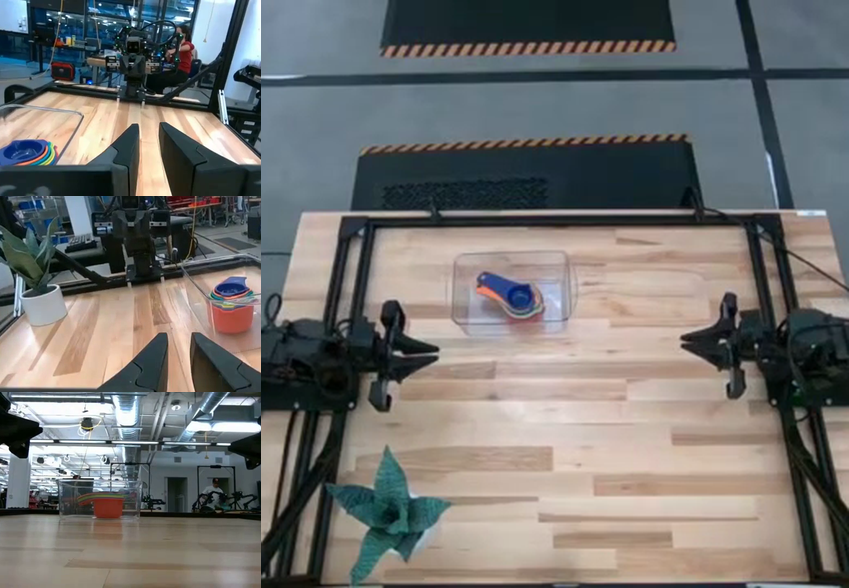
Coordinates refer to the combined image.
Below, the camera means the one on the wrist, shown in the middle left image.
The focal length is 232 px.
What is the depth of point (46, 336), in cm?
51.0
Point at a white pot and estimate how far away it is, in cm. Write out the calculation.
Location: (44, 306)
Edge pixels: (40, 293), (49, 323)
Apparent size = sqrt((49 - 40)**2 + (323 - 293)**2) = 31 px
True size ~ 7.6 cm
Distance = focal length * true size / apparent size = 232 * 7.6 / 31 = 56.9 cm
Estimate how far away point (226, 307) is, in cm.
37.5
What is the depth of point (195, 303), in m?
0.56
